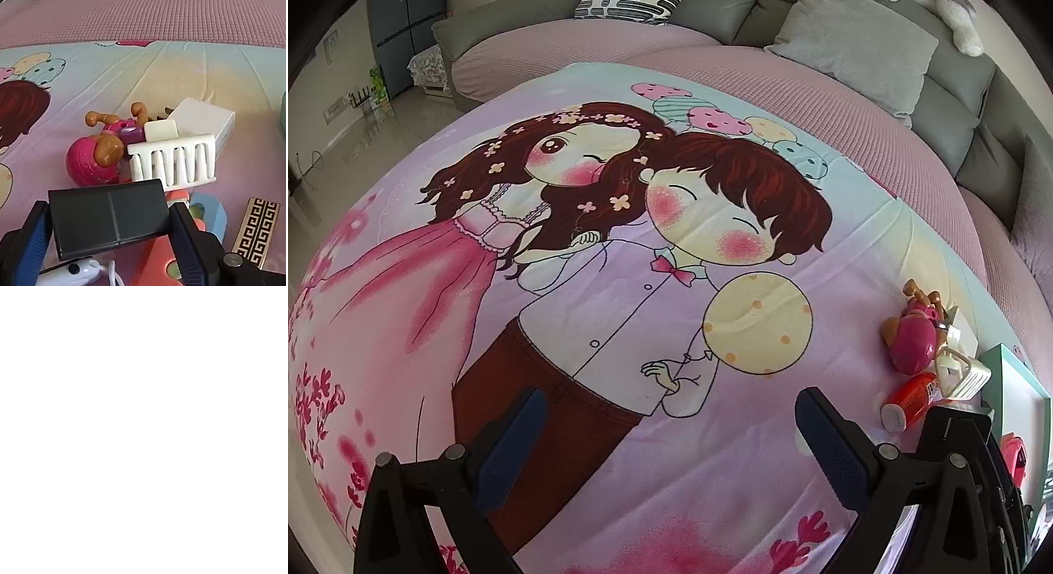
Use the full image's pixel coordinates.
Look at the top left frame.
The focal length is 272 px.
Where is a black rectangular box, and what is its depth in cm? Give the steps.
Position in the image: (108, 217)
Edges: (104, 185), (116, 248)
Size in pixels = sqrt((116 - 104)^2 + (248 - 185)^2) = 64 px
Actual size: about 2.6 cm
Depth = focal length * actual size / size in pixels = 272 * 2.6 / 64 = 11.1 cm
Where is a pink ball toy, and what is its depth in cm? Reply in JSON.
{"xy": [91, 162], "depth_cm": 17.2}
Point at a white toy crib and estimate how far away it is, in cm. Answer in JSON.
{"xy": [173, 162], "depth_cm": 14.9}
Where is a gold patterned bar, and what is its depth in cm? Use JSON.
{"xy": [257, 231], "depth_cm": 12.9}
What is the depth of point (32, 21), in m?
0.555
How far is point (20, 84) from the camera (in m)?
0.326
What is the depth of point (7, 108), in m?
0.293
